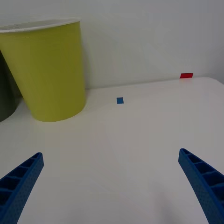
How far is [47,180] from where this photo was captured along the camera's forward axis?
0.32 meters

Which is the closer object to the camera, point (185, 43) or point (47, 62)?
point (47, 62)

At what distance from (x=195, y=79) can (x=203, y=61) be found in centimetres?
6.4

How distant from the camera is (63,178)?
0.32 meters

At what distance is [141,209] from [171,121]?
0.23 meters

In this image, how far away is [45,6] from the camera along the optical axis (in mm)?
485

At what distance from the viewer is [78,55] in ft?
1.44

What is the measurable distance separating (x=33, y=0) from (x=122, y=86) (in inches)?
14.20

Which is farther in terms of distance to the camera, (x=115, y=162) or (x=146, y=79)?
(x=146, y=79)

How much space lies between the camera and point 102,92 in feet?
1.97

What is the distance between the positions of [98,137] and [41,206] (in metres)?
0.17

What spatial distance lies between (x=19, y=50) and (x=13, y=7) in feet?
0.73

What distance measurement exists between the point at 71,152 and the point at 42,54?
20.8 cm

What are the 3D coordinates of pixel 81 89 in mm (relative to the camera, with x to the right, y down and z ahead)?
(-82, -60, 491)

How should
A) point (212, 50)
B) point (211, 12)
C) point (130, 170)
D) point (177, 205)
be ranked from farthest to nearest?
1. point (212, 50)
2. point (211, 12)
3. point (130, 170)
4. point (177, 205)

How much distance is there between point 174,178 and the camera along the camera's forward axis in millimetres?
303

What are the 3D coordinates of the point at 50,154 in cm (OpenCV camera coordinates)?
(-12.3, 8.6, 37.1)

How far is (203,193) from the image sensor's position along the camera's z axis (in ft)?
0.34

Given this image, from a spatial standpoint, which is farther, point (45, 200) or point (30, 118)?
point (30, 118)

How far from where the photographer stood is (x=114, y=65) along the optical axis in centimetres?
59.6

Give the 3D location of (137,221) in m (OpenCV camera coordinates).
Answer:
(0.034, 0.147, 0.250)

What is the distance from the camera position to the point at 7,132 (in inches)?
17.62

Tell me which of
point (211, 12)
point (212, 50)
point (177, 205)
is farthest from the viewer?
point (212, 50)
